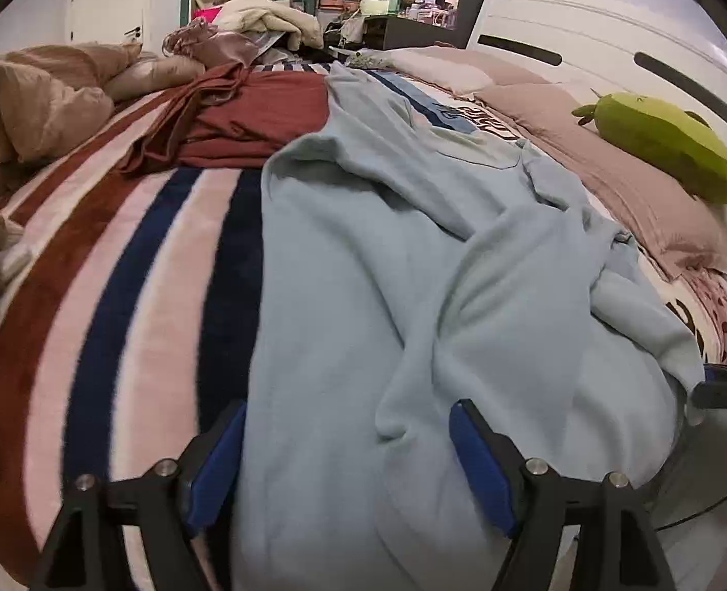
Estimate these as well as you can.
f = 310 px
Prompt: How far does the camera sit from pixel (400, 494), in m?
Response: ~0.092m

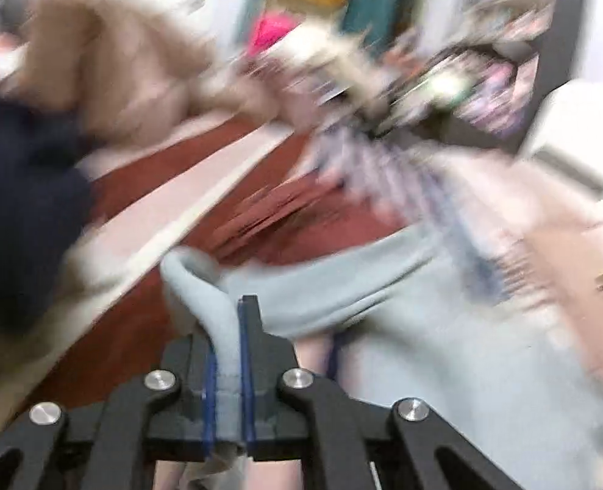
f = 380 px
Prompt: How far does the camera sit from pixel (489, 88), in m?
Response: ~1.942m

